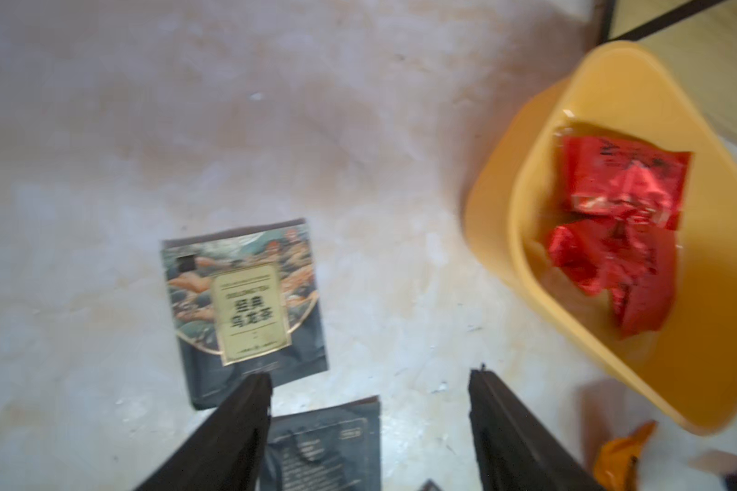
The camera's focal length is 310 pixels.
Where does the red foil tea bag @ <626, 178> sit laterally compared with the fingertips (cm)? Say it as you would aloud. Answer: Nineteen centimetres to the right
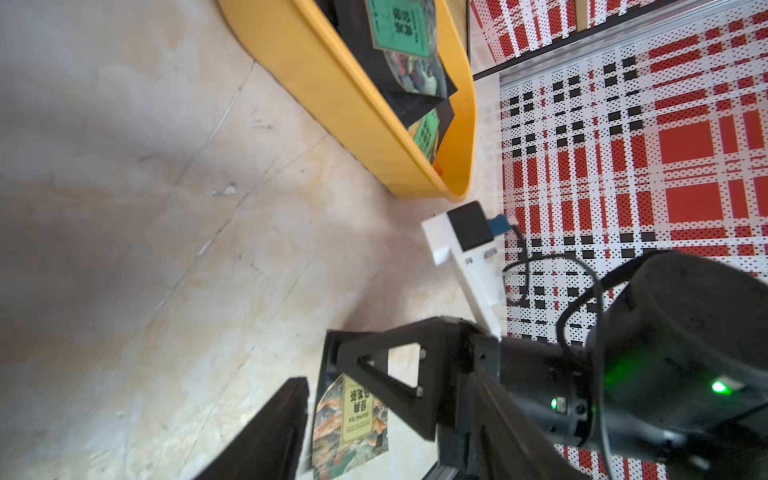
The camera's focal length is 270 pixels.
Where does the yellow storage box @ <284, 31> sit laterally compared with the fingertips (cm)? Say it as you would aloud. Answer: Five centimetres to the left
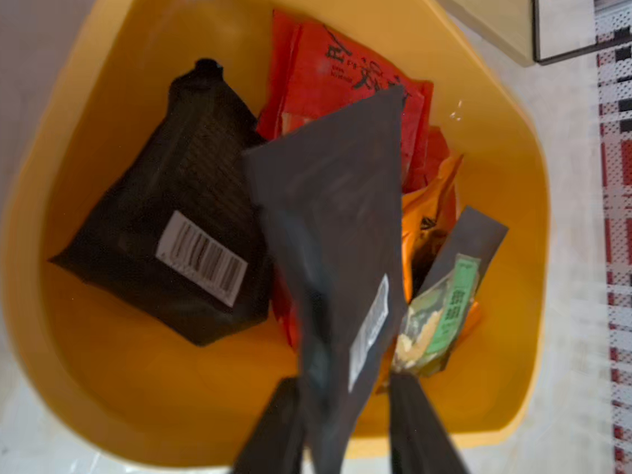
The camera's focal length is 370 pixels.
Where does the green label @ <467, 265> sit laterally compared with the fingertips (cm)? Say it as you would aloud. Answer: Six centimetres to the right
